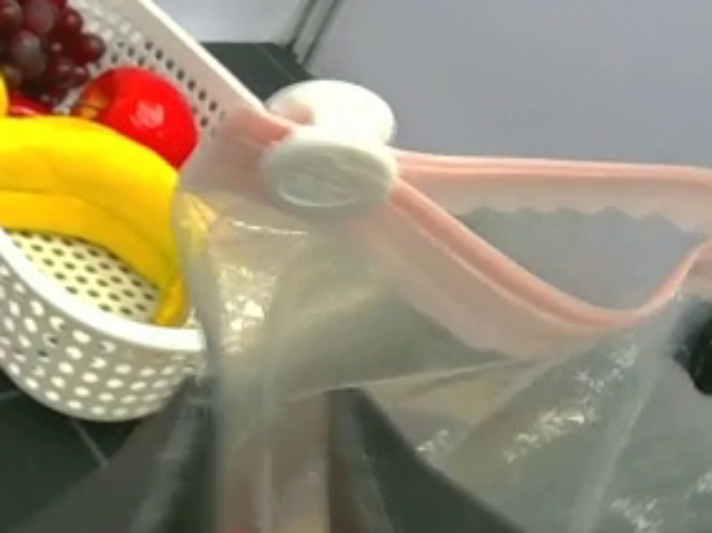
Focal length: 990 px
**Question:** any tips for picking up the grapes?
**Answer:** Grip them gently and support the bunch so none get crushed or pulled off.

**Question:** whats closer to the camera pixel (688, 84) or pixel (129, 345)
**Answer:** It looks like pixel (129, 345) is nearer.

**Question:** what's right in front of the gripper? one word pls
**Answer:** Bag

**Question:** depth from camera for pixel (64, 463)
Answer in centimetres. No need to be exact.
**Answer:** Around 45 centimeters.

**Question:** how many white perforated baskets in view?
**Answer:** There is one white perforated basket.

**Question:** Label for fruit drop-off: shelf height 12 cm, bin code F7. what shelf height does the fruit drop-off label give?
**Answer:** The label gives a shelf height of 12 cm.

